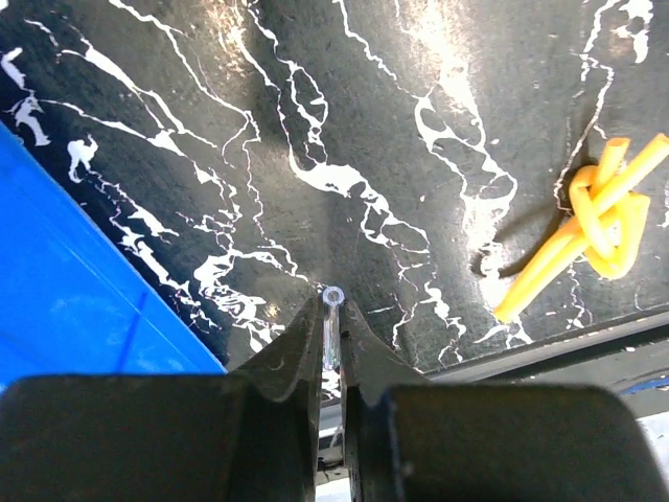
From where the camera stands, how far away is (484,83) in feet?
0.516

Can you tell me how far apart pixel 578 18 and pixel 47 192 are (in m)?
0.212

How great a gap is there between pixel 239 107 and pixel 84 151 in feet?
0.218

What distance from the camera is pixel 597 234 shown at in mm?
186

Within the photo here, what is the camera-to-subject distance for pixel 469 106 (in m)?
0.163

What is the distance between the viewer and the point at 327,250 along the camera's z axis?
20.8 cm

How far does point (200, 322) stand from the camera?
23.6cm

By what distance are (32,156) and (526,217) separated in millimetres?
222

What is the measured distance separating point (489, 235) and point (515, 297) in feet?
0.116

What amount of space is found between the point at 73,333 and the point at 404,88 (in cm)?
15.8

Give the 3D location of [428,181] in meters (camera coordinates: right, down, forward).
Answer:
(0.042, -0.033, 0.185)

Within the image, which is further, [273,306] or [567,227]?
[273,306]

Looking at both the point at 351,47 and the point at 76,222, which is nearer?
the point at 351,47

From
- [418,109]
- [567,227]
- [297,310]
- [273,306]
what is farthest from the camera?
[273,306]

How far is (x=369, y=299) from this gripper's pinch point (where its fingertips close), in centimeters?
8.8

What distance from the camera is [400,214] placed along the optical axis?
196mm

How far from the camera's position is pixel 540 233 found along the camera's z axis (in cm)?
21.1

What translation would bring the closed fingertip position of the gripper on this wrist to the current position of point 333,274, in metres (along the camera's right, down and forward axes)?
(0.001, -0.009, 0.070)

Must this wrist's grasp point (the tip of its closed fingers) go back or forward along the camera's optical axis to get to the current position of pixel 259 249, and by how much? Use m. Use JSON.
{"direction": "forward", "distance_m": 0.054}

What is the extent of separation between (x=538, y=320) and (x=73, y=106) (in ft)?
0.893

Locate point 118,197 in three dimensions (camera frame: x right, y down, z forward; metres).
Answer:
(-0.095, -0.025, 0.178)

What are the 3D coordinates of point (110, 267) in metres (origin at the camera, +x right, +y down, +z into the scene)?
(-0.103, 0.006, 0.185)

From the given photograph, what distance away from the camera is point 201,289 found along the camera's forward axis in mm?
218

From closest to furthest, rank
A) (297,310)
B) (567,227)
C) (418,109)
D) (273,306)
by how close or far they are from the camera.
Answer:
(297,310)
(418,109)
(567,227)
(273,306)

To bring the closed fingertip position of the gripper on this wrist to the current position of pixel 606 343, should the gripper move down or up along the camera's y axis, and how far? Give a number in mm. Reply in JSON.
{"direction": "down", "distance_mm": 44}

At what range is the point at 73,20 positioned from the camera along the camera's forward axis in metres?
0.133
